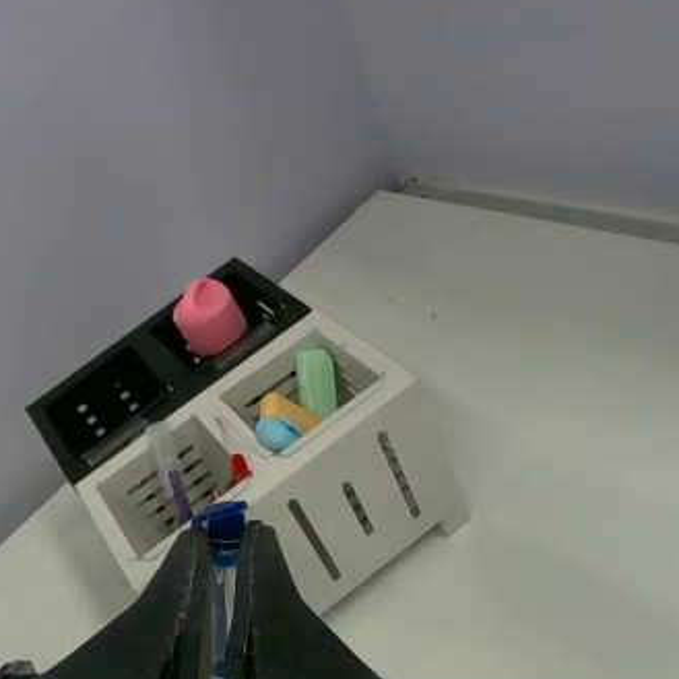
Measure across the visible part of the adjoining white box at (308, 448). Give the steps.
Physical size ~ 14.9 cm
Edge pixels: (246, 362), (389, 559)
Size in the image = sqrt((389 - 246)**2 + (559 - 362)**2) = 243 px
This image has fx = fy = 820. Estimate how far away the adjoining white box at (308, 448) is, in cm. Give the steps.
Depth = focal length * physical size / size in the image = 820 * 14.9 / 243 = 50.3 cm
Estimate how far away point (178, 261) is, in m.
0.73
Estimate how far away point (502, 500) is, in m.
0.52
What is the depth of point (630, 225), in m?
0.68
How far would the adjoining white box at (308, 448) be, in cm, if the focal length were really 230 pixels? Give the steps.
Depth = focal length * physical size / size in the image = 230 * 14.9 / 243 = 14.1 cm
